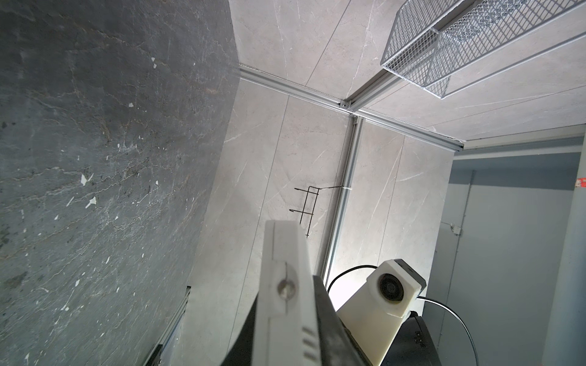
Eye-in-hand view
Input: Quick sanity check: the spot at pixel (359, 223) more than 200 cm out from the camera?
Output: No
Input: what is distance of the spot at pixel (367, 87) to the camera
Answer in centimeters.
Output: 65.0 cm
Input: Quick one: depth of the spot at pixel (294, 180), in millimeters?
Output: 788 mm
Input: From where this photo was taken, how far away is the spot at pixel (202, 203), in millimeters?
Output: 592 mm
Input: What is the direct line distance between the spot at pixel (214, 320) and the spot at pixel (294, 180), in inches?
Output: 22.0 in
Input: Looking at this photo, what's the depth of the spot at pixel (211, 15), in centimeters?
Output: 33.5 cm
